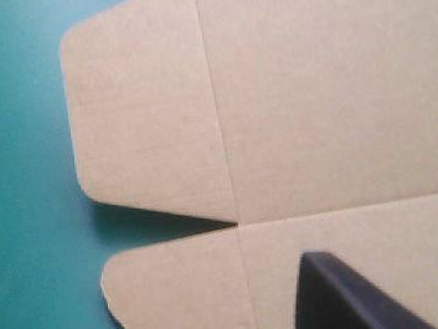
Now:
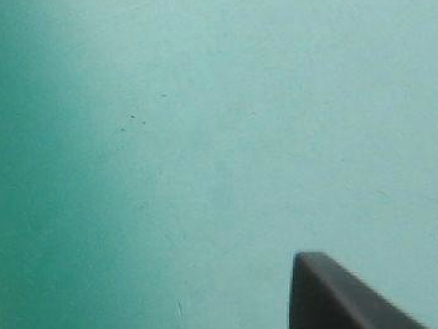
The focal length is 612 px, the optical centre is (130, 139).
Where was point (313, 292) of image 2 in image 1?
on the gripper
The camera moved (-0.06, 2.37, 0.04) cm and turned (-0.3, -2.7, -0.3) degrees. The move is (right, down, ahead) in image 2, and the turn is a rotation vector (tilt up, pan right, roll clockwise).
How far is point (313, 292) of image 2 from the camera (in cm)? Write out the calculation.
Same point in image 1: it moves with the camera, so can't triangulate
Depth by eye: about 10.4 cm
